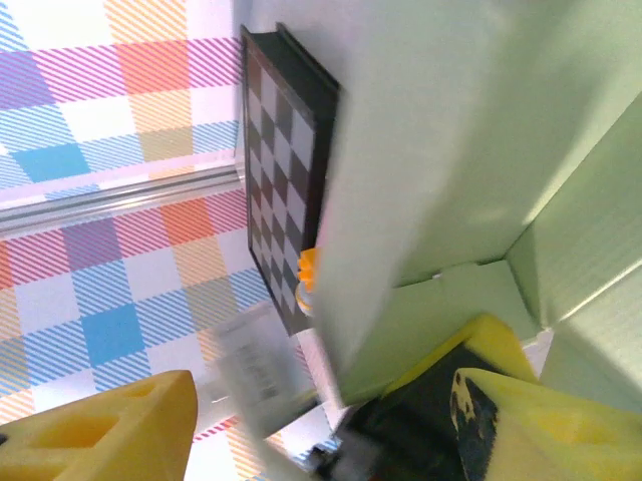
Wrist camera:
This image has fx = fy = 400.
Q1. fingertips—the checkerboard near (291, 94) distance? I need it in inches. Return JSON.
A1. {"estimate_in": 11.5}

